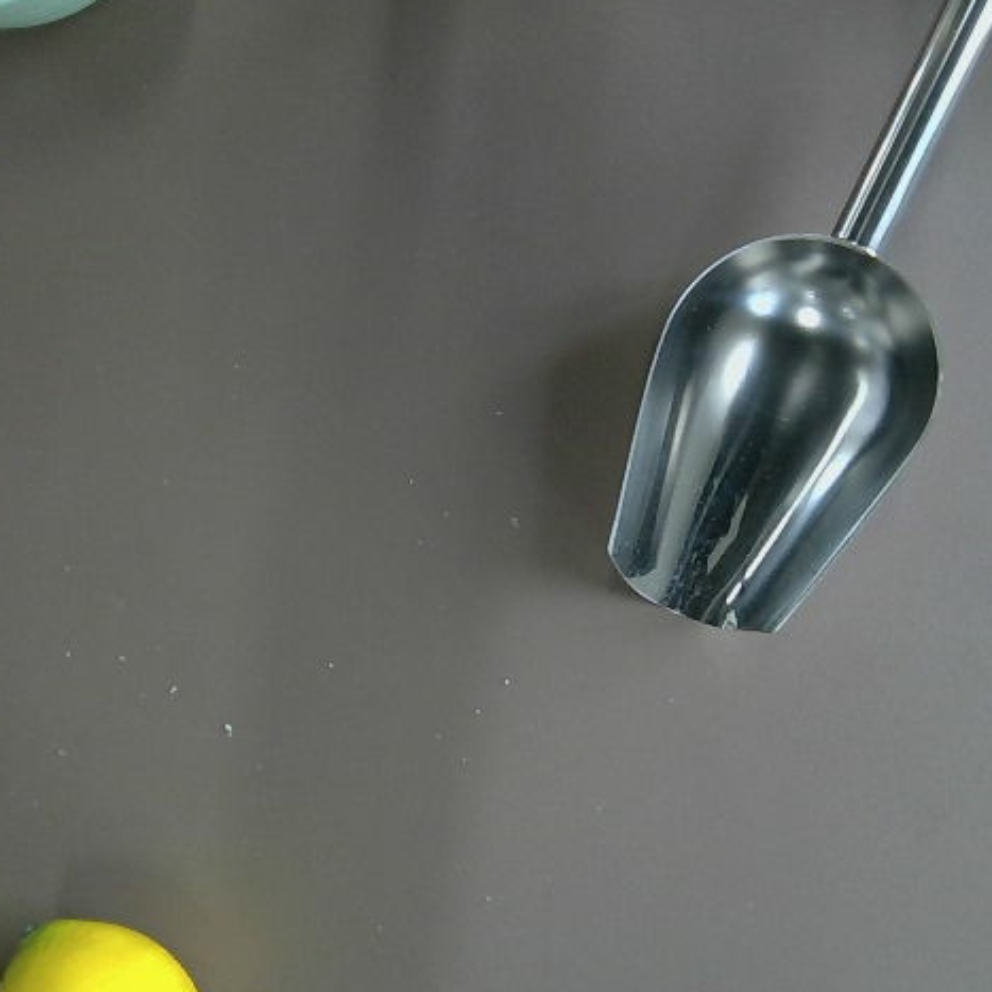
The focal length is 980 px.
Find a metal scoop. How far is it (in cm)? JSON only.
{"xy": [793, 374], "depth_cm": 35.9}
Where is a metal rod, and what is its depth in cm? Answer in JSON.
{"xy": [908, 126], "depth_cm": 32.8}
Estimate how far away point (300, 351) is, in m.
0.388
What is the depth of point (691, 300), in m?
0.343
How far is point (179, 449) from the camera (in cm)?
39.1
